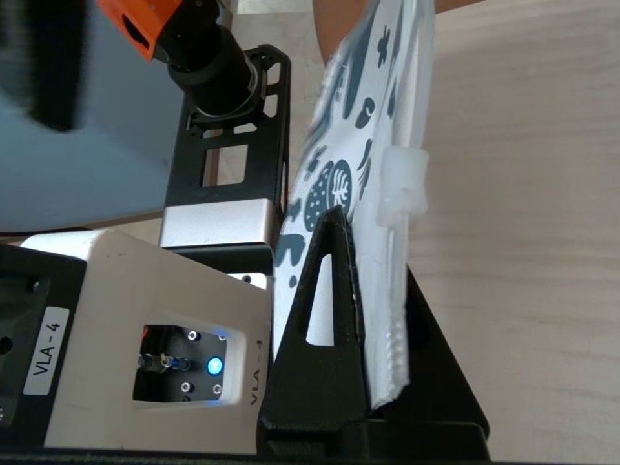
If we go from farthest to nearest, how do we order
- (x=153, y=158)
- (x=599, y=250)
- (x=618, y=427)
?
1. (x=153, y=158)
2. (x=599, y=250)
3. (x=618, y=427)

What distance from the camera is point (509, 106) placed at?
24.5 cm

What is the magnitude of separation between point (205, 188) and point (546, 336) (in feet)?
1.37

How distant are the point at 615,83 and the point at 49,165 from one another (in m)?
1.29

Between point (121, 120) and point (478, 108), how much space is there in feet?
3.19

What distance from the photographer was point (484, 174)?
23.8 centimetres

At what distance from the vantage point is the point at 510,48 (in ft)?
0.85

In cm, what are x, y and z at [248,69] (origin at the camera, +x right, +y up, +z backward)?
(-7.7, 20.6, -52.5)

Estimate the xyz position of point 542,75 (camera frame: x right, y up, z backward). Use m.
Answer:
(0.138, 0.093, -0.244)

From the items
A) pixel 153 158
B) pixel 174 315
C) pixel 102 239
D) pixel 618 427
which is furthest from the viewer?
pixel 153 158

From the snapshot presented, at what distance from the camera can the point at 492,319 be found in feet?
0.69

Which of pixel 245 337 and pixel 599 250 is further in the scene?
pixel 245 337

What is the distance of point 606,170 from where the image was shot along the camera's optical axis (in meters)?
0.21

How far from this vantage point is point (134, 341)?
25.0 cm

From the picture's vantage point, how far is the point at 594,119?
0.22m

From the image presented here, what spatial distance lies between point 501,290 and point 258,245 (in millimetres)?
301

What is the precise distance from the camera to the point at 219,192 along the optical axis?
0.51m

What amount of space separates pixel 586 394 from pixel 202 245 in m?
0.40

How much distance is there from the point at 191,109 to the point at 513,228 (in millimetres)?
468

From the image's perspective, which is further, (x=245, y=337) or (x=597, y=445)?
(x=245, y=337)

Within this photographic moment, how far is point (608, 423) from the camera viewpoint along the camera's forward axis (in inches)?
6.91

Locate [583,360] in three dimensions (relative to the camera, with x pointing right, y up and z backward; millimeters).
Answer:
(125, -58, -187)

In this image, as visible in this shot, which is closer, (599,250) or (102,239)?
(599,250)
